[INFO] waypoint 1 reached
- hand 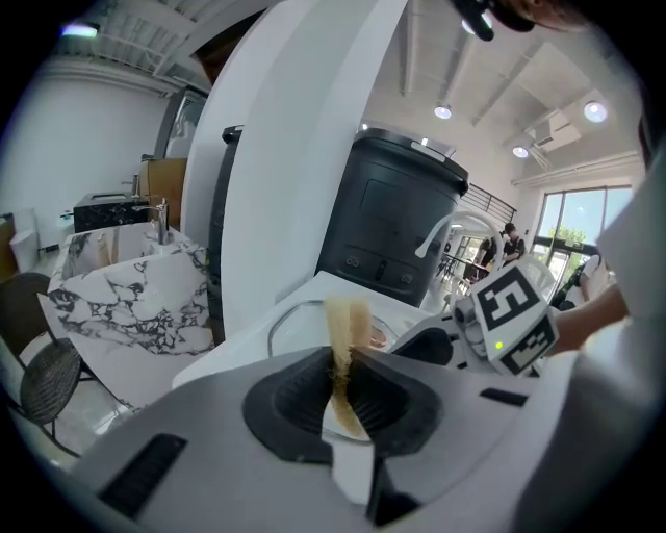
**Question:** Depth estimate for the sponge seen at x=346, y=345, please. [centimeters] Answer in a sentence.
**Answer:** The camera is separated from the sponge seen at x=346, y=345 by 9.3 cm.

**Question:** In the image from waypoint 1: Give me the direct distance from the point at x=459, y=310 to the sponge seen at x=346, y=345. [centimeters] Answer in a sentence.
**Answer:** The real-world distance between the point at x=459, y=310 and the sponge seen at x=346, y=345 is approximately 14.0 cm.

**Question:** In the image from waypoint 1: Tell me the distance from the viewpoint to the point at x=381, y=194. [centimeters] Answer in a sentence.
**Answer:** The distance between the lens and the point at x=381, y=194 is 52.8 cm.

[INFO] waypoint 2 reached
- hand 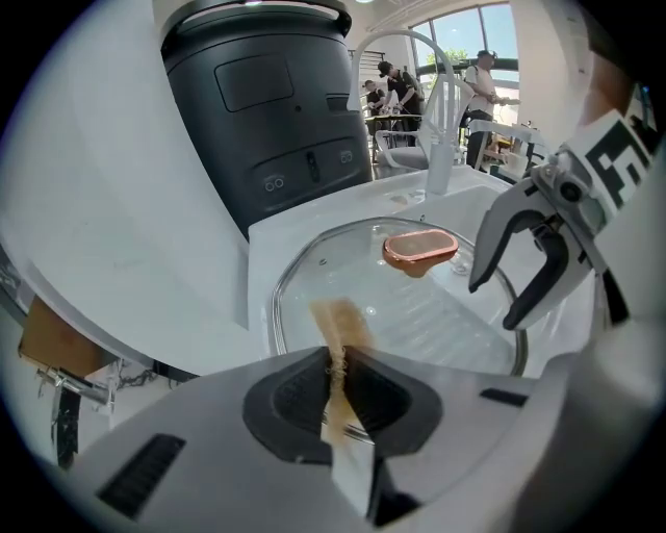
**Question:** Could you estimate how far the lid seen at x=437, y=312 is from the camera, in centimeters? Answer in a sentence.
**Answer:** The depth of the lid seen at x=437, y=312 is 17.6 cm.

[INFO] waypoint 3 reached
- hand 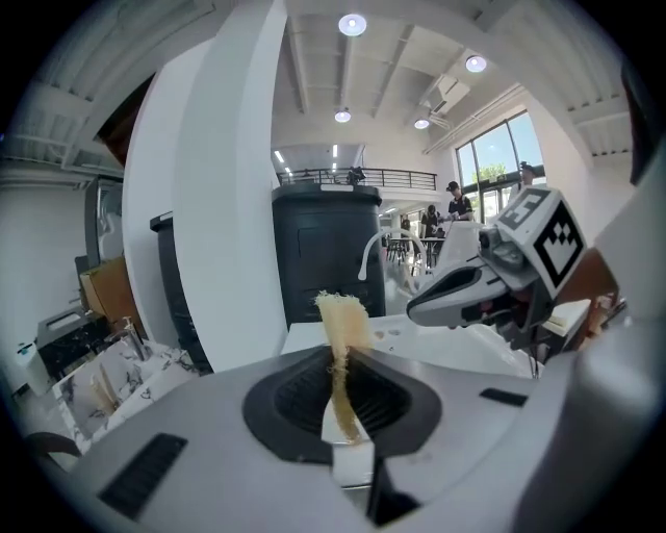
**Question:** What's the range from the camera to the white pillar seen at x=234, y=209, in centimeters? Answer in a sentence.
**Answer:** The image puts the white pillar seen at x=234, y=209 at a depth of 30.7 cm.

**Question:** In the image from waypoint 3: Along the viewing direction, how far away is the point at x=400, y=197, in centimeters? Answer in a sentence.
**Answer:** The distance from the camera to the point at x=400, y=197 comes out to 561.4 cm.

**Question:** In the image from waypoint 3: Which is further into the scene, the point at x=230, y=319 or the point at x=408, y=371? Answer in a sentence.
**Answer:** In terms of distance to the camera, between the point at x=230, y=319 and the point at x=408, y=371 the larger belongs to the point at x=230, y=319.

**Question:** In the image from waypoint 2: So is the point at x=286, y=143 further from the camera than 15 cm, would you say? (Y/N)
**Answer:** Y

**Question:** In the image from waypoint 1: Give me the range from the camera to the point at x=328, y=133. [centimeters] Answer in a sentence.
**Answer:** From the lens, the point at x=328, y=133 is about 29.0 cm away.

